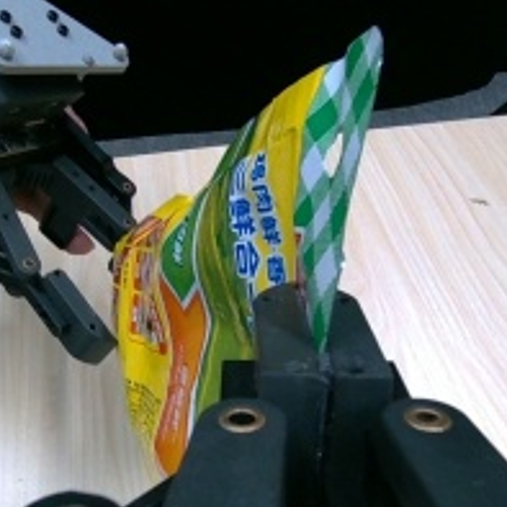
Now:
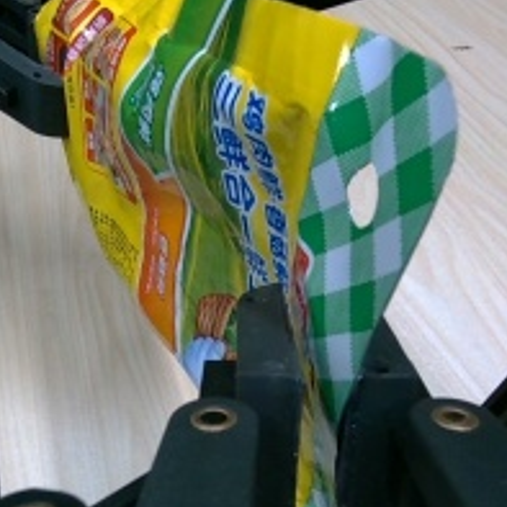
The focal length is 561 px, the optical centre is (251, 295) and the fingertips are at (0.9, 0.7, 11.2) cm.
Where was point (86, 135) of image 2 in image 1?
[131, 309]
